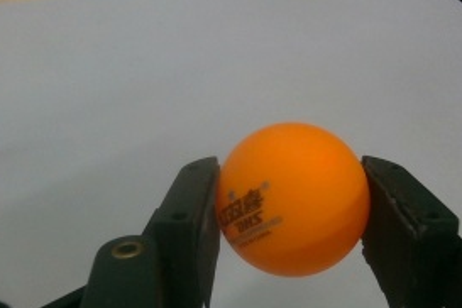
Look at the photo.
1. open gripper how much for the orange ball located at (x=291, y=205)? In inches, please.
Roughly 1.3 in.
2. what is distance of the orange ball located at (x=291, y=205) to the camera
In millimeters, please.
Estimated at 70 mm.
